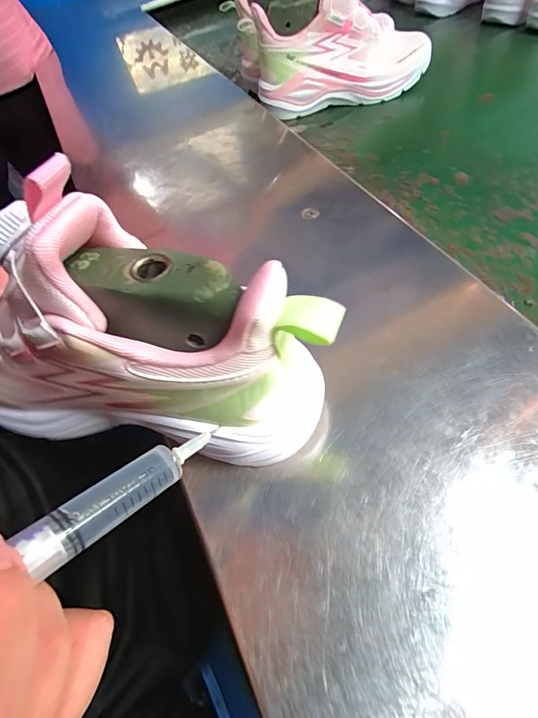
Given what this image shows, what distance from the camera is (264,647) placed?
0.551 ft

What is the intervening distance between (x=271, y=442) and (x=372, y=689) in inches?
4.58

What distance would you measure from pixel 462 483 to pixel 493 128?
1.393ft

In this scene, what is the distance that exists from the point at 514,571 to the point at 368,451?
8.5 cm

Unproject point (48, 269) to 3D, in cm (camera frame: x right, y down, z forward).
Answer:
(-7.2, -3.0, 13.1)

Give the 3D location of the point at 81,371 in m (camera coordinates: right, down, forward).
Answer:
(-0.078, 0.006, 0.164)

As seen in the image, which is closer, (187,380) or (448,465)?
(187,380)

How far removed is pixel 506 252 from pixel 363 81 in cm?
31.9

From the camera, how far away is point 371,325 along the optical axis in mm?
242

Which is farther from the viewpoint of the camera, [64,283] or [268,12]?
[268,12]

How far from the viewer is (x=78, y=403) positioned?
20.0 centimetres

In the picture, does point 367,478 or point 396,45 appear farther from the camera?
point 396,45

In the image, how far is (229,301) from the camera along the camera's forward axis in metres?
0.138

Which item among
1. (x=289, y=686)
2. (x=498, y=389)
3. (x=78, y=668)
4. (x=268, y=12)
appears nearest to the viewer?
(x=78, y=668)

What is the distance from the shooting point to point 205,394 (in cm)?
15.8

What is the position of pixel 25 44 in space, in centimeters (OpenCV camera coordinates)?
(-40.9, -53.5, 67.6)

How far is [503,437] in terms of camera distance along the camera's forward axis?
183 millimetres

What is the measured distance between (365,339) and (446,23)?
75.8 cm

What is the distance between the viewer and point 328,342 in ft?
0.420

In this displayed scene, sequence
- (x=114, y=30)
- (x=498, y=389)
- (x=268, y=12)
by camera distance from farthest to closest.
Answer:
1. (x=114, y=30)
2. (x=268, y=12)
3. (x=498, y=389)

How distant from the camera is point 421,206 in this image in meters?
0.344

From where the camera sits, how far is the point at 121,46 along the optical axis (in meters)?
1.005

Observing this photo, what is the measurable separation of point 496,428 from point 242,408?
5.46 inches
